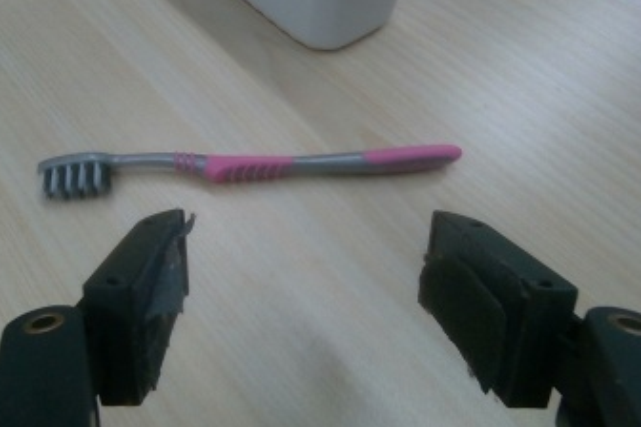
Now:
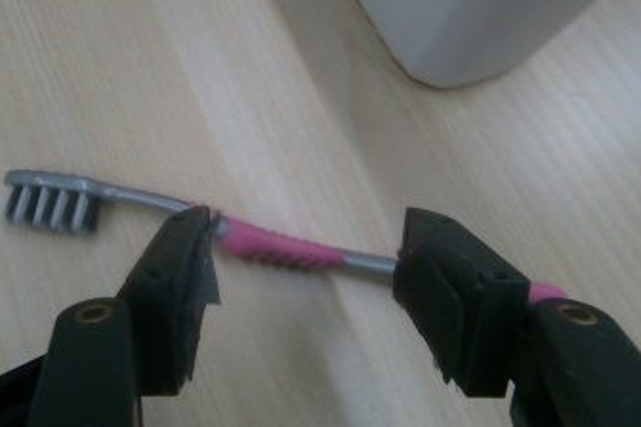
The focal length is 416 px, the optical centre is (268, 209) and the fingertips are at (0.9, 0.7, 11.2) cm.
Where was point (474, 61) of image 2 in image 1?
[347, 21]
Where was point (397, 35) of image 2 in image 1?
[291, 21]
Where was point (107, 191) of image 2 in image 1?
[114, 159]
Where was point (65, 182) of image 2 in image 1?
[82, 158]
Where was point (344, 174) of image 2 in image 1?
[281, 117]
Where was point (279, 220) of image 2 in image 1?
[242, 153]
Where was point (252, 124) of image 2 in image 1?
[206, 101]
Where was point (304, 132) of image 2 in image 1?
[245, 98]
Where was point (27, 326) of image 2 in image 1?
[76, 265]
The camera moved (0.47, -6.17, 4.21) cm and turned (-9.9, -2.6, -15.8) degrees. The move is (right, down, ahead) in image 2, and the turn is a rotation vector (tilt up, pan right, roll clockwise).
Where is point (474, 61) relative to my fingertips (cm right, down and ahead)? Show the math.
Same point in image 1: (347, 21)
Lens distortion: small
With the camera's turn undone = (347, 21) rotated by (9.9, 2.6, 15.8) degrees = (440, -40)
Parallax in y = -40 - 61 = -101 px
Pixels from centre = -40 - 209 = -249 px
Depth = (focal length * move down - pixels from centre * move ahead) / parallax = (416 * (-6.17) - (-249) * 4.21) / (-101) = (-2566.72 - (-1048.29)) / (-101) = -1518.43 / (-101) = 15.0 cm
Right of the camera = (x - centre x) * depth / focal length = (474 - 268) * 15.0 / 416 = 7.4 cm
Down from the camera = (y - centre y) * depth / focal length = (61 - 209) * 15.0 / 416 = -5.3 cm
Offset = (right, down, depth) - fingertips = (7.4, -5.3, 15.0) - (0.9, 0.7, 11.2) = (6.5, -6.0, 3.8) cm
Between the fingers? no
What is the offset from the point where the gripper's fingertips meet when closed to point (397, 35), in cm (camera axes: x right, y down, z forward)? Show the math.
Same point in image 1: (291, 21)
Lens distortion: small
With the camera's turn undone = (291, 21) rotated by (9.9, 2.6, 15.8) degrees = (379, -56)
Parallax in y = -56 - 35 = -91 px
Pixels from centre = -56 - 209 = -265 px
Depth = (focal length * move down - pixels from centre * move ahead) / parallax = (416 * (-6.17) - (-265) * 4.21) / (-91) = (-2566.72 - (-1115.65)) / (-91) = -1451.07 / (-91) = 15.9 cm
Right of the camera = (x - centre x) * depth / focal length = (397 - 268) * 15.9 / 416 = 4.9 cm
Down from the camera = (y - centre y) * depth / focal length = (35 - 209) * 15.9 / 416 = -6.7 cm
Offset = (right, down, depth) - fingertips = (4.9, -6.7, 15.9) - (0.9, 0.7, 11.2) = (4.0, -7.4, 4.7) cm
Between the fingers? no
